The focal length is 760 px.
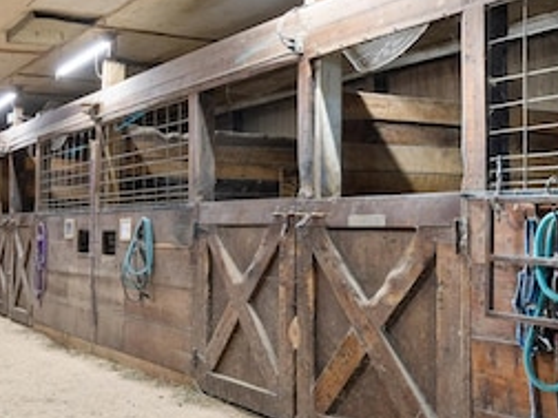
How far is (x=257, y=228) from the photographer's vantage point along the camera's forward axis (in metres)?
4.50

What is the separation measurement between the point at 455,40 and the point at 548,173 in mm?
1946

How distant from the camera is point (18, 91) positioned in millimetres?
9111

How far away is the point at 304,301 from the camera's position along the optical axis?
403cm

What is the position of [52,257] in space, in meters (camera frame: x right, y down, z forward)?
(-2.27, 0.49, 7.37)

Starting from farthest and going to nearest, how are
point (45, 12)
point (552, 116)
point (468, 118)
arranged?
point (45, 12) → point (552, 116) → point (468, 118)

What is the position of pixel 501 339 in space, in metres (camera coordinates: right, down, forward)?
(0.84, 0.51, 3.01)

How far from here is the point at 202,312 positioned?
4.91m

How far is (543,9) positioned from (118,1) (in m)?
2.92

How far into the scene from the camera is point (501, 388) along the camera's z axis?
9.83 ft

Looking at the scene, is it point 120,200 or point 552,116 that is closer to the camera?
point 552,116

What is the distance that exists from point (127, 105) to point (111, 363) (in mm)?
2078

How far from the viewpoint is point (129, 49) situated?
7.07 metres

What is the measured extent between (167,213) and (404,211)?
232 centimetres

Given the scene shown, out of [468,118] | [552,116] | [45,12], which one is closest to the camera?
[468,118]

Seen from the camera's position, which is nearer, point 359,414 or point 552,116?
point 359,414

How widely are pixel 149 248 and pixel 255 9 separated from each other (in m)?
2.07

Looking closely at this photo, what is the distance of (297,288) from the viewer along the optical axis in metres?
4.09

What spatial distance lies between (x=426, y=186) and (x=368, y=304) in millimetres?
1509

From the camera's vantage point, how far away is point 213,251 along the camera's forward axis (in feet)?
15.8

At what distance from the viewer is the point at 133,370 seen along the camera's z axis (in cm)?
570

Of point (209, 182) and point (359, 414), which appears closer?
point (359, 414)

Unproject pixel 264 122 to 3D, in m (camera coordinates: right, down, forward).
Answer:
(-0.19, -0.93, 8.50)
